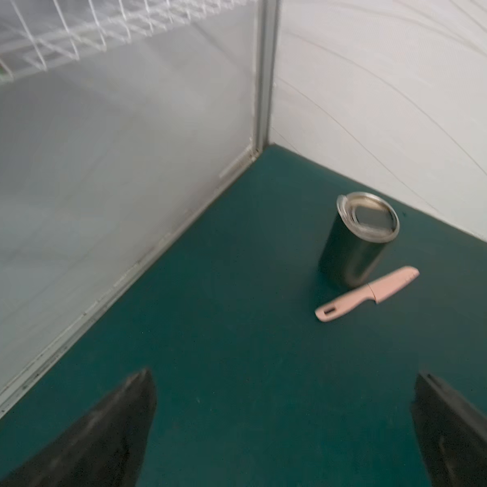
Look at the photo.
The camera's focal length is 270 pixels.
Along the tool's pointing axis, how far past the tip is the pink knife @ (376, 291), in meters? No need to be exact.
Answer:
Roughly 0.28m.
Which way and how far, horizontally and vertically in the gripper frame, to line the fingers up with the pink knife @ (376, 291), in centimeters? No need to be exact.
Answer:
It's 14cm to the right and 17cm down in the gripper's frame.
